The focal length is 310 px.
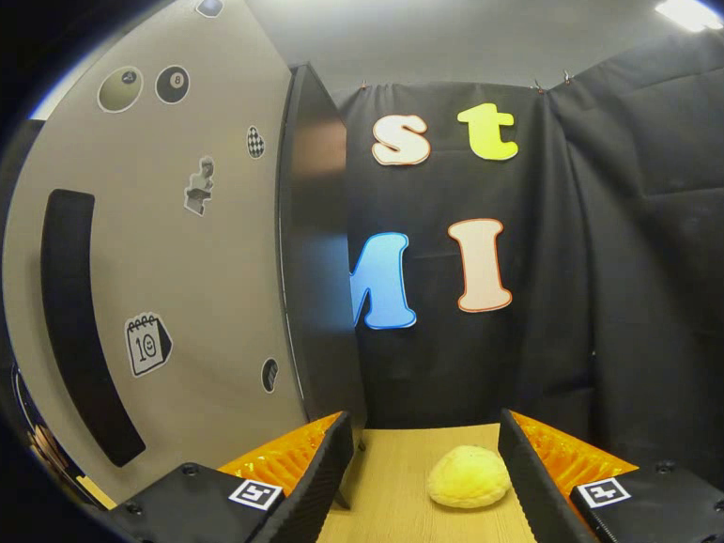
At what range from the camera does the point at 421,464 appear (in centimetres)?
55.4

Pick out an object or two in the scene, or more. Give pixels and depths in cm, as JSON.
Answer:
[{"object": "beige stickered cabinet door", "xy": [196, 267], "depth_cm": 22.4}]

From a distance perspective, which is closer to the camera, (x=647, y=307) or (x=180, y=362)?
(x=180, y=362)

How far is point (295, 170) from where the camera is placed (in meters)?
0.381

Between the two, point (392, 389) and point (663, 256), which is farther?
point (392, 389)

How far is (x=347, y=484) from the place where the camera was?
0.498 m

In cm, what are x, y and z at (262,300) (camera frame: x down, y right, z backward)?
(3.5, -11.7, -33.5)

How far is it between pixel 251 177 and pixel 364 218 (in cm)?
55.7

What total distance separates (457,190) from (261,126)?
0.657 metres

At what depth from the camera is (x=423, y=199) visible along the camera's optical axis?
0.836 metres

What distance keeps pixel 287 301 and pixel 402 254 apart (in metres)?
0.496

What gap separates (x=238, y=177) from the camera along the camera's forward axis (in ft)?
0.933

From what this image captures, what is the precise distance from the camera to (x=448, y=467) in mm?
443

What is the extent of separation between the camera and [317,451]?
0.327 feet

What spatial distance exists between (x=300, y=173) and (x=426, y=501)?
0.683 m

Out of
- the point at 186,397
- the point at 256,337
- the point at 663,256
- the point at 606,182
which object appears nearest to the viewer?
the point at 186,397

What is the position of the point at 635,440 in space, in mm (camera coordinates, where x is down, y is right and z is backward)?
(522, 713, -424)

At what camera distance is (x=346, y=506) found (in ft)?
1.353
